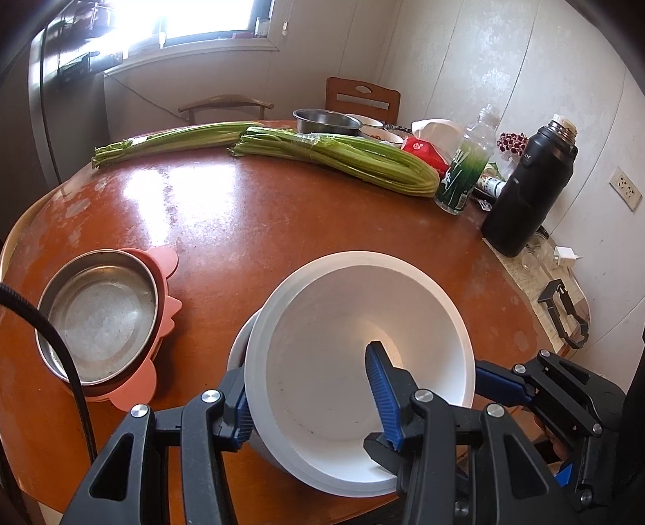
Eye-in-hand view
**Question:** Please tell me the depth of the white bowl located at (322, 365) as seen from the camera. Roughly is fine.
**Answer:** about 130 millimetres

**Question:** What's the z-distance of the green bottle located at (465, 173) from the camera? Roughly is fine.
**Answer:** about 379 millimetres

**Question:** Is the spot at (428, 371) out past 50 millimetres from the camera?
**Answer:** yes

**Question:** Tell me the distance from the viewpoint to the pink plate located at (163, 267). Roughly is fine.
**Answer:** about 197 millimetres

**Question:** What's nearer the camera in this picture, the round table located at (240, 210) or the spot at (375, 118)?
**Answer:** the round table located at (240, 210)

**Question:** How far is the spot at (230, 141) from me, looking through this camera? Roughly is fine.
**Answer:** about 465 millimetres

